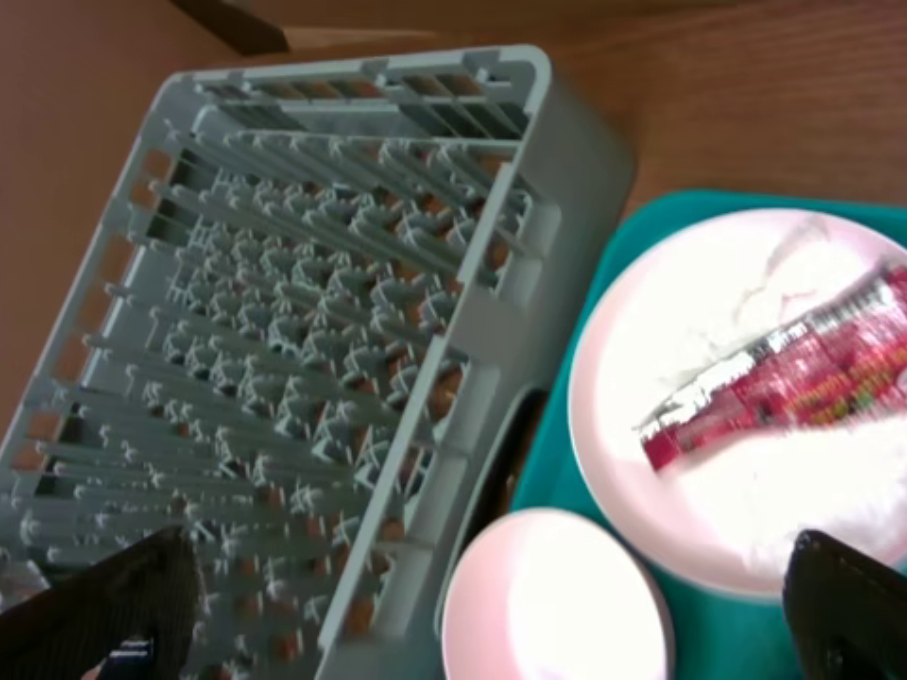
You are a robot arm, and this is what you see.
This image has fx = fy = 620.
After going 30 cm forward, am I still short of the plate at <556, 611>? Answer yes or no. No.
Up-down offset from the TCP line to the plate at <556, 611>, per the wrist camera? Down 19.4 cm.
